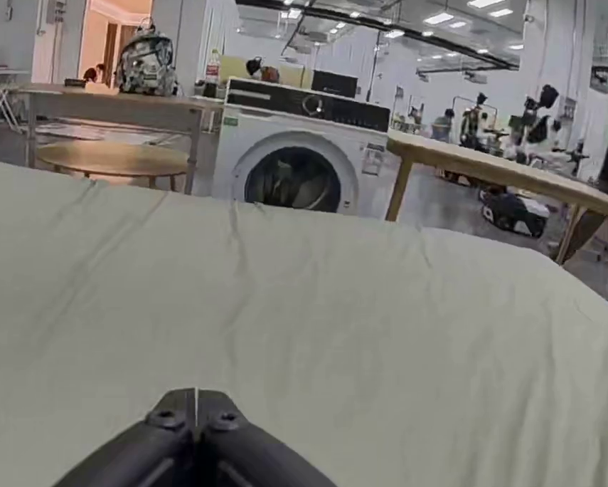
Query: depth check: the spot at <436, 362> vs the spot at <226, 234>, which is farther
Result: The spot at <226, 234>
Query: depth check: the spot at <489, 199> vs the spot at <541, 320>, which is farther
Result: The spot at <489, 199>
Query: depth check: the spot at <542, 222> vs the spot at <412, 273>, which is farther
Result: The spot at <542, 222>
